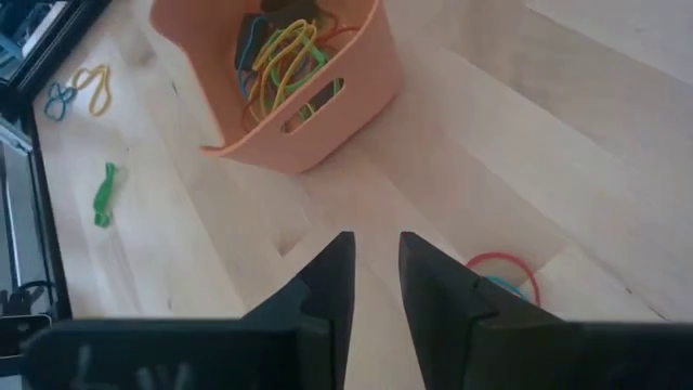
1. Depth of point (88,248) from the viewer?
37.7 cm
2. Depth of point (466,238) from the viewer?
20.2 cm
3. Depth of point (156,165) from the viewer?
36.3 cm
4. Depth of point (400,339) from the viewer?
20.2 cm
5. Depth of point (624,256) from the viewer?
16.6 cm
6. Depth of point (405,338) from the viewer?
20.1 cm
